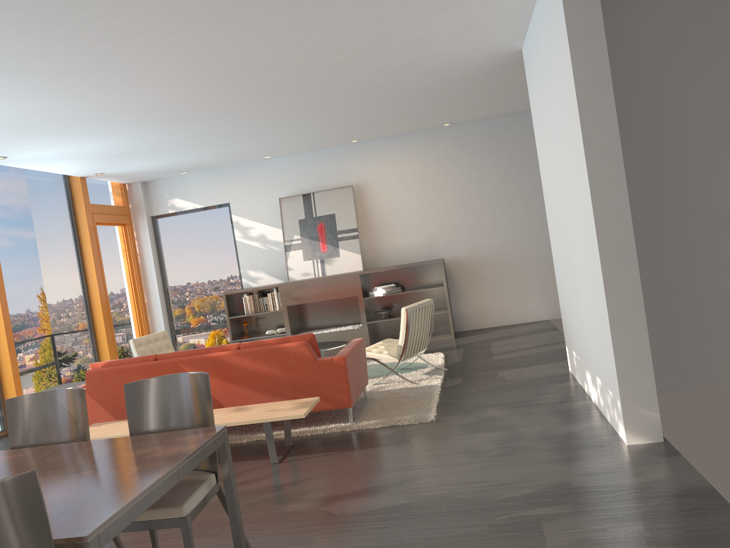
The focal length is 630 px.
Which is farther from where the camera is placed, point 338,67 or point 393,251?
point 393,251

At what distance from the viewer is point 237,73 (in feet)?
17.9

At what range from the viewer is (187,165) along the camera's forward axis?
9596 millimetres

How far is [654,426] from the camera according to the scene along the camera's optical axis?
12.9ft

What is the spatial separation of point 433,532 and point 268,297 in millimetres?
6716

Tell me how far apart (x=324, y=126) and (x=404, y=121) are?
1.21m

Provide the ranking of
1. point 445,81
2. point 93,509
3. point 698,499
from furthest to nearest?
1. point 445,81
2. point 698,499
3. point 93,509

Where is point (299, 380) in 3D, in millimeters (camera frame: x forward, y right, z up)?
(5258, -542, -932)

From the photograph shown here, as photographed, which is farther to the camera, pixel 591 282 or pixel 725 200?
pixel 725 200

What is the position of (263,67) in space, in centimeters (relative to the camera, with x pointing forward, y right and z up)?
(542, -87, 172)

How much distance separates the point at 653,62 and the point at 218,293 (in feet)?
24.9

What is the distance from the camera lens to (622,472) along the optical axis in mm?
3574

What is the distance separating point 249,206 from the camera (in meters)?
10.2

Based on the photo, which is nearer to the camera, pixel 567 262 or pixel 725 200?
pixel 725 200

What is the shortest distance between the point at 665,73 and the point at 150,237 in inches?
321

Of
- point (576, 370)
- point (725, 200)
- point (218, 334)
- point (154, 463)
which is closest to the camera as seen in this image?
point (154, 463)

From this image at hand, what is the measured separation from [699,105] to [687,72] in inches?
10.4

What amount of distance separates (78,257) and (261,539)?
22.6 feet

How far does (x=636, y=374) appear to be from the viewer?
3.94 metres

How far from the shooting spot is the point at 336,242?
384 inches

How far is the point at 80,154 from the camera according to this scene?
7675mm

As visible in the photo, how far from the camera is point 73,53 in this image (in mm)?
4442

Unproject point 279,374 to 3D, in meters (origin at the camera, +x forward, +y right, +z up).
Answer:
(5.27, -0.71, -0.88)
